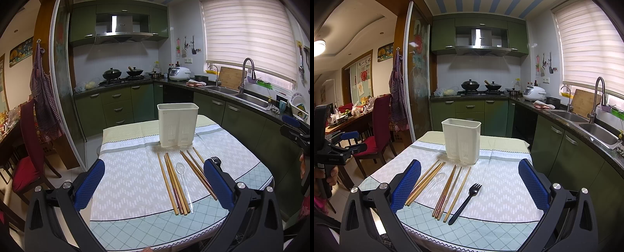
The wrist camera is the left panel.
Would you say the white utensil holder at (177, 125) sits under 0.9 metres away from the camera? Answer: Yes
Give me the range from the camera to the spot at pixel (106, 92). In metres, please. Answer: 1.60
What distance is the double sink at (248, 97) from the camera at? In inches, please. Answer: 38
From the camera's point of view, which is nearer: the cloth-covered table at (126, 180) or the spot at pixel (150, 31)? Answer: cloth-covered table at (126, 180)
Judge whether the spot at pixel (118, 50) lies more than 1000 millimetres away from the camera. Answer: Yes
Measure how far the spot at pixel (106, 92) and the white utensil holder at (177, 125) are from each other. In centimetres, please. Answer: 150
